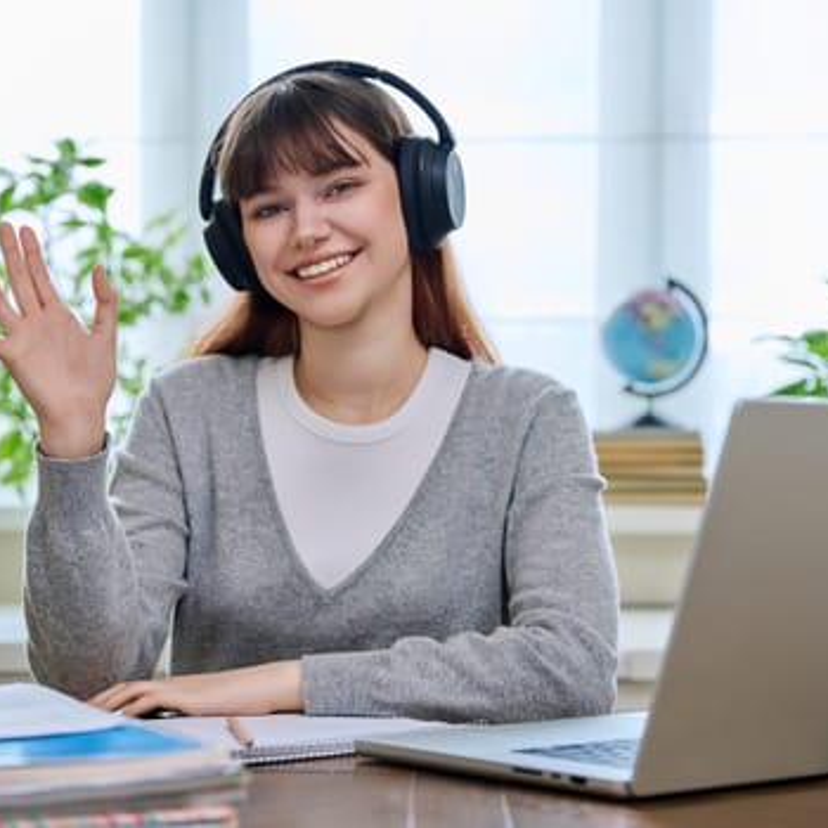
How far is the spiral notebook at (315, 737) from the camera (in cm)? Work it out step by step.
Edge pixels: (168, 731), (446, 724)
Real size ≈ 20.4 cm
Apparent size = √((446 - 168)² + (731 - 724)²) = 278 px
Focal length ≈ 2870 px
Depth = focal length · real size / apparent size = 2870 · 20.4 / 278 = 210.6 cm
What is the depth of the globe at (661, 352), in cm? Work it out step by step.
Edge pixels: (667, 277), (667, 428)
Real size ≈ 17.6 cm
Apparent size = 428 - 277 = 151 px
Depth = focal length · real size / apparent size = 2870 · 17.6 / 151 = 334.5 cm
